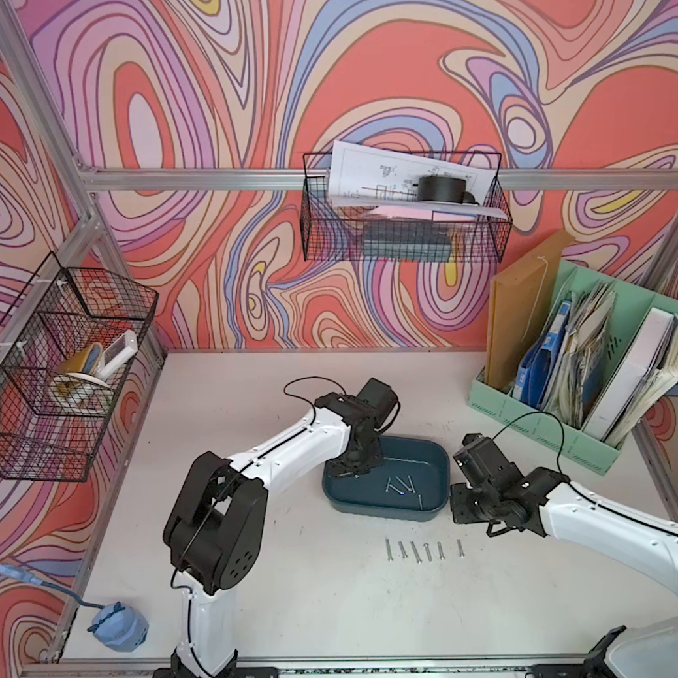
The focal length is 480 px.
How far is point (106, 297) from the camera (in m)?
0.99
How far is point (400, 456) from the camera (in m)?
1.01
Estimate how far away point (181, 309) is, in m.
1.17
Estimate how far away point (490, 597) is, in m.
0.85
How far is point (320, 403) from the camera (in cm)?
67.3
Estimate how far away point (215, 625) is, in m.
0.59
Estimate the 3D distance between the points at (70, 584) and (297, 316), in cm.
73.7
